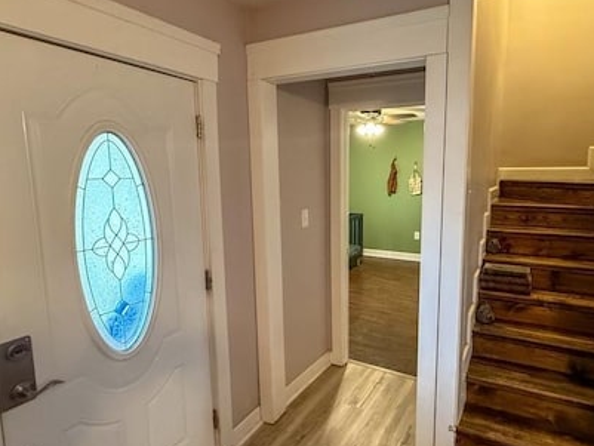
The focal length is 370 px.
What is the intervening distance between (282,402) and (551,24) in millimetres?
3785

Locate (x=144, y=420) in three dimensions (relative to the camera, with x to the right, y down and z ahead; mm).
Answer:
(-648, 851, 1698)

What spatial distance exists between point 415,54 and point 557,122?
7.87ft

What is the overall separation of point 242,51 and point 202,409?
1891 millimetres

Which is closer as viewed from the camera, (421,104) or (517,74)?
(421,104)

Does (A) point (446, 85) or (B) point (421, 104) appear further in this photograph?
(B) point (421, 104)

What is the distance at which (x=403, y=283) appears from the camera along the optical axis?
5.07 metres

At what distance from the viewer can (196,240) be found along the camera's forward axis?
1.86m

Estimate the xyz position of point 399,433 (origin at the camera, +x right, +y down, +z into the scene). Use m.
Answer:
(0.62, 1.26, 2.21)

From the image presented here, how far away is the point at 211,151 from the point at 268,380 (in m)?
1.41

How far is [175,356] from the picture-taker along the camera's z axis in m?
1.81

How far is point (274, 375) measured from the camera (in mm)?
2353

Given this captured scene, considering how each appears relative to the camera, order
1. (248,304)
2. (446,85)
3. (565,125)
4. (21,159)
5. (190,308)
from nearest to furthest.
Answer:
(21,159)
(446,85)
(190,308)
(248,304)
(565,125)

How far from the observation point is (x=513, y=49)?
10.7 feet

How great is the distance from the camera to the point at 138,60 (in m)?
1.53

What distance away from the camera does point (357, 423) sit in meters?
2.34

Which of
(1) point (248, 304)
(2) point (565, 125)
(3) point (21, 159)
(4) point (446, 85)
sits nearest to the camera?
(3) point (21, 159)

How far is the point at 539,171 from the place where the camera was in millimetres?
3184

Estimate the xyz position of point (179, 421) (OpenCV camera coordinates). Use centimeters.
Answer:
(-55, 95, 187)

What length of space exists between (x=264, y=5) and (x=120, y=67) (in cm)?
88

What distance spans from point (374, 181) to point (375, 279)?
1.97 meters

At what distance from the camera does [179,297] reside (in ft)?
5.89

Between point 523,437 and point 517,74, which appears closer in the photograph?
point 523,437
